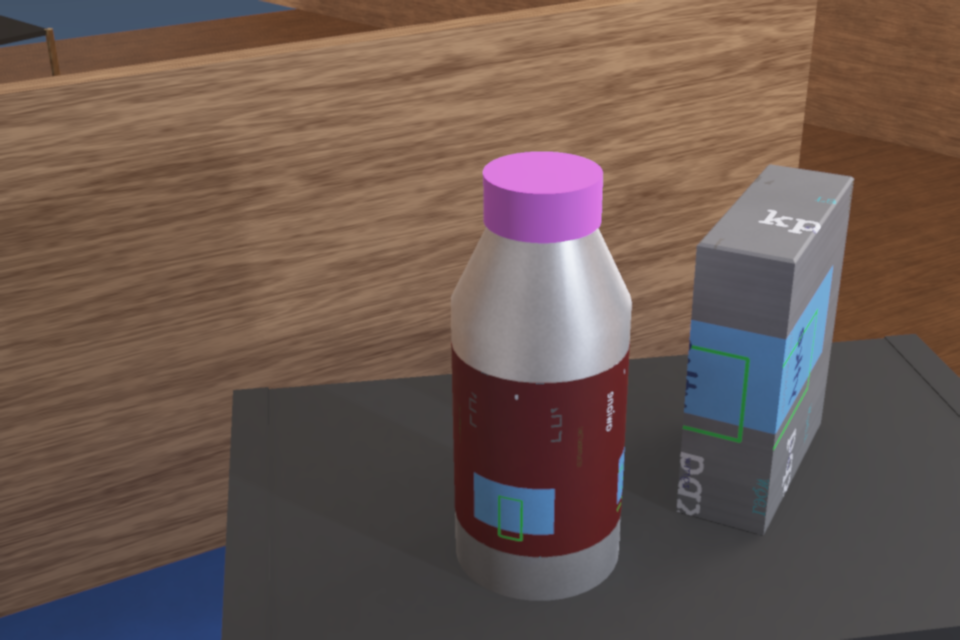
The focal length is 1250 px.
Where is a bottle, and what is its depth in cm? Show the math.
Position in the image: (539, 384)
Edges: (541, 152), (541, 600)
Apparent size = 600 − 152 = 448 px
Actual size ≈ 12.3 cm
Depth = focal length × actual size ÷ apparent size = 1250 × 12.3 ÷ 448 = 34.3 cm
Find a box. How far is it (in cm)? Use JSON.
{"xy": [761, 344], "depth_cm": 34.4}
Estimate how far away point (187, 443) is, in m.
0.782
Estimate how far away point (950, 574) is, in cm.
35.4
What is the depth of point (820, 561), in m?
0.360
